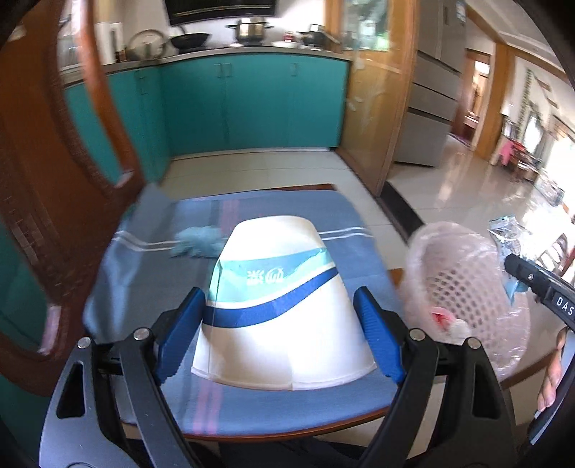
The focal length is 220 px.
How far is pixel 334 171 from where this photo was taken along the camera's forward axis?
1.431 metres

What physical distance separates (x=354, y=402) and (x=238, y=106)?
5.168 ft

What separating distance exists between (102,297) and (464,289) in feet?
2.179

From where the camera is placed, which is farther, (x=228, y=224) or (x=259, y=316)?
(x=228, y=224)

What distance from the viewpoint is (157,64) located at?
0.941 metres

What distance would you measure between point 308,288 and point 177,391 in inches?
8.07

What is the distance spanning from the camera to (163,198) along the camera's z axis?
388 mm

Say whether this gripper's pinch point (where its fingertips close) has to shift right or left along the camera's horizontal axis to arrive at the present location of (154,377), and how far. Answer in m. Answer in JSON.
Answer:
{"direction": "left", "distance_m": 0.039}

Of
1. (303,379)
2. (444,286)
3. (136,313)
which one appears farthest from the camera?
(444,286)

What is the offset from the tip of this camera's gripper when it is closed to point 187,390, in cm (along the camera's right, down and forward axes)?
(-9.8, 13.5, 4.6)

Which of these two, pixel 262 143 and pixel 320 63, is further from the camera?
pixel 262 143

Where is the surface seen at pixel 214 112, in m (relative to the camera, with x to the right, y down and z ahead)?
(-0.440, -0.809, 1.308)

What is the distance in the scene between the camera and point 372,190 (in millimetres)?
1253

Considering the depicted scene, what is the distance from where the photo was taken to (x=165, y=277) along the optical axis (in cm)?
28.8

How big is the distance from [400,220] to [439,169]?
49.90 inches

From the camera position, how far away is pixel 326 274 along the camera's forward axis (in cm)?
10.1

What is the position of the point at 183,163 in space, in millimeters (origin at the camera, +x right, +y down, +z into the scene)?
(-691, -496, 1456)

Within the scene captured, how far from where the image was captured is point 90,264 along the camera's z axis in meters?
0.201

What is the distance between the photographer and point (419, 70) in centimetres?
103.0

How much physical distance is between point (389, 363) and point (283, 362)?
0.045 meters

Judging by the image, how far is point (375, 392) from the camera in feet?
0.566

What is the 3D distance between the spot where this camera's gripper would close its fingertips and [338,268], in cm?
19.1

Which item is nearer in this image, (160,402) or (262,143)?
(160,402)

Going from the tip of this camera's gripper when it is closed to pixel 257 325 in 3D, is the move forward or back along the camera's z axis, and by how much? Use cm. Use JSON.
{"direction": "back", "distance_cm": 3.6}

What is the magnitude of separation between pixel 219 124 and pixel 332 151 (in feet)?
2.987

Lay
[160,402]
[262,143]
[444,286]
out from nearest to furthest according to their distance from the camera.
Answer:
[160,402]
[444,286]
[262,143]

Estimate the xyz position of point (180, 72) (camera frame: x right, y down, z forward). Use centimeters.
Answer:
(-63.6, -103.4, 105.3)
